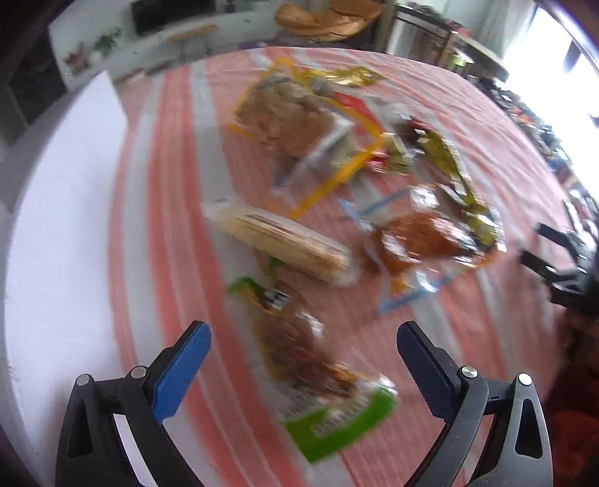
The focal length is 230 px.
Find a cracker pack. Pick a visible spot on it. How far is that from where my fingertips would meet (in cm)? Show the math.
Where the fingertips would meet: at (302, 316), depth ≈ 13.1 cm
Cracker pack: at (284, 243), depth ≈ 13.4 cm
Forward = object depth − fingertip depth = 13.4 − 13.1 = 0.3 cm
Right of the fingertips ≈ -1.0 cm
Down from the fingertips ≈ -4.2 cm
Distance = √(forward² + right² + down²) = √(0.3² + (-1.0)² + (-4.2)²) = 4.3 cm
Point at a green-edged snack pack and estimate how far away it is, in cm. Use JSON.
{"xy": [310, 359], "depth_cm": 11.2}
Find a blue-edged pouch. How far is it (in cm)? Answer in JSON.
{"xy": [415, 239], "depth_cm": 15.0}
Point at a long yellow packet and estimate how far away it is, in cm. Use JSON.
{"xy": [456, 176], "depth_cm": 19.0}
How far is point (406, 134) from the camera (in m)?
0.204
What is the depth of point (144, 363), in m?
0.117
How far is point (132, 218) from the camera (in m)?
0.160
